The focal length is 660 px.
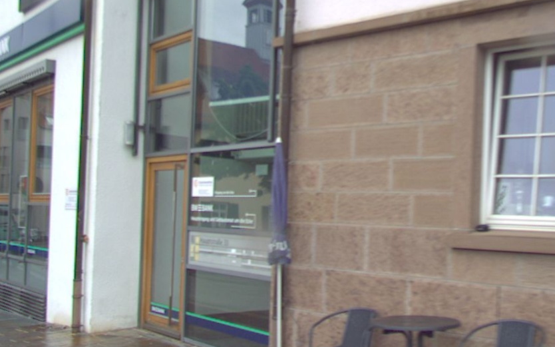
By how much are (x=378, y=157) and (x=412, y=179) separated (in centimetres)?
41

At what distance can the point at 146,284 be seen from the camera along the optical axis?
9021 mm

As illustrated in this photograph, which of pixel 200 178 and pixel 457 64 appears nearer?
pixel 457 64

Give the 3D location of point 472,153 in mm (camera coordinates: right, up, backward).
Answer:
(1549, 156, -5157)

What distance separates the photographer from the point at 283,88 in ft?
21.6

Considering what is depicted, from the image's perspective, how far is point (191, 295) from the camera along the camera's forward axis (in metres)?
8.09

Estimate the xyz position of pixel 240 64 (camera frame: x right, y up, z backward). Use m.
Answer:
(-0.41, 1.24, -7.95)

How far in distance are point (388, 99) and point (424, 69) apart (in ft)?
1.34

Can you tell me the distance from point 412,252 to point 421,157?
77 centimetres

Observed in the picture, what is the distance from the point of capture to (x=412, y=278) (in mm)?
5405

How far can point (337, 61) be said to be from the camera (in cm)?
611

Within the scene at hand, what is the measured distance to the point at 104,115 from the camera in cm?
888

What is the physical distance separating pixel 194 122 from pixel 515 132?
5.60 m

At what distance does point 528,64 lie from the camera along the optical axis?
545 cm

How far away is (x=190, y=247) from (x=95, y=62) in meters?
2.77

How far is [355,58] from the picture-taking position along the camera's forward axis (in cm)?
599

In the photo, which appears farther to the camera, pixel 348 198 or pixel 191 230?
pixel 191 230

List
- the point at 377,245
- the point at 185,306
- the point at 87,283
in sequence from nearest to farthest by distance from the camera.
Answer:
the point at 377,245, the point at 87,283, the point at 185,306

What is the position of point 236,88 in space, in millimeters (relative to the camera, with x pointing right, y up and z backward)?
(-459, 954, -7846)

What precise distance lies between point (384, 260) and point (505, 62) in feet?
6.18

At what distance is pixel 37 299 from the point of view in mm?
10533

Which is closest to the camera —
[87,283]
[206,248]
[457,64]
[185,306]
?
[457,64]
